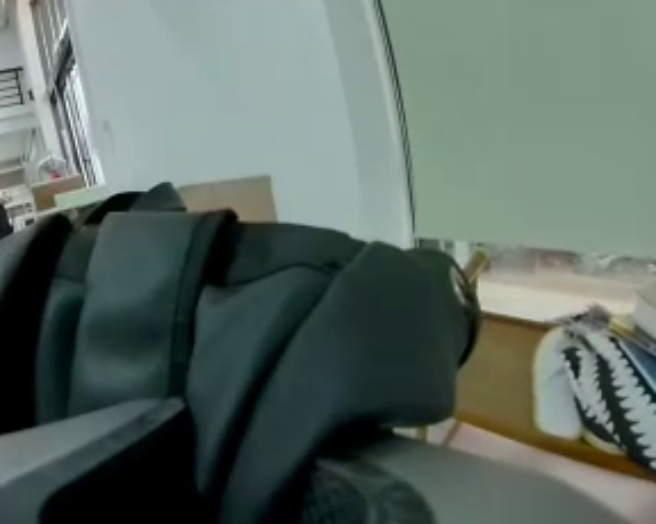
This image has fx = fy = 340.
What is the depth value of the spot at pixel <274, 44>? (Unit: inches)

Approximately 34.0 inches

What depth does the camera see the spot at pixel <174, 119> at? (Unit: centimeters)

Approximately 134.3 centimeters

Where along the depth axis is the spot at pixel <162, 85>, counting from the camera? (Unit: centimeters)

Approximately 131.0 centimeters

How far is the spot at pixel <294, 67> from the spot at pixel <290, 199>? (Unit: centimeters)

Approximately 39.2 centimeters

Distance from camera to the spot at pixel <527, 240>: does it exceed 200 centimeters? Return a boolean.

False

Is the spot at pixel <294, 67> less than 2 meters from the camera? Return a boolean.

True

